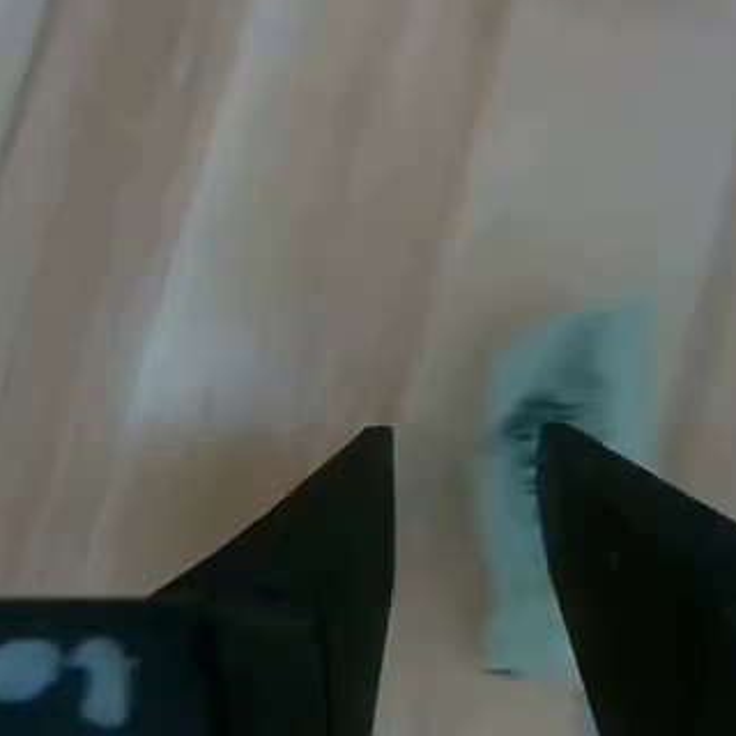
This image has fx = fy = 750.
Estimate how far from the lens the pale green packet is. [cm] Leave out the unit.
Answer: 12.4
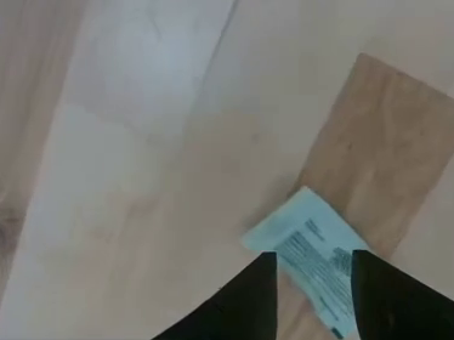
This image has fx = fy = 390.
Estimate how far from the lens the pale green packet at (305,232) is. [cm] Leave out the unit.
Answer: 15.0
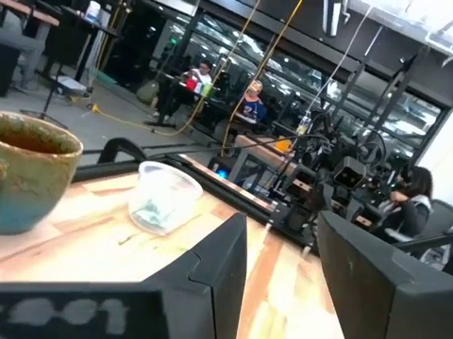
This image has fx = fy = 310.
Estimate how far from the lens the mug at (22,153) is. [cm] Leave out the unit.
Answer: 28.7
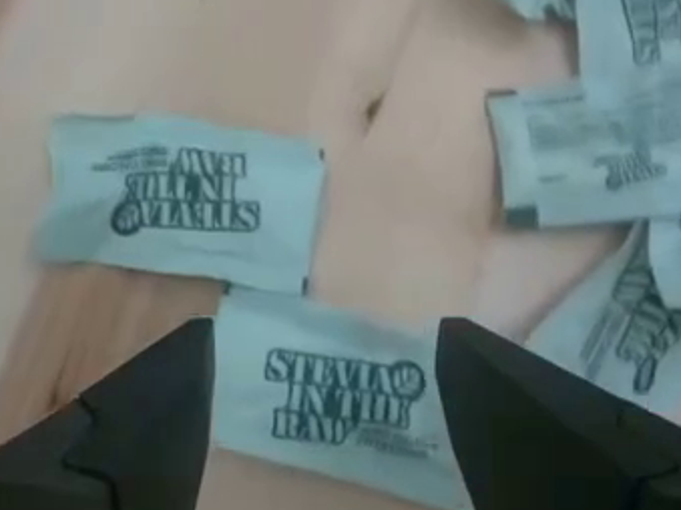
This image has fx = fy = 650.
Estimate how far from the lens the small mint-green packet at (185,197) is. [cm] Leave out the unit.
Answer: 14.1
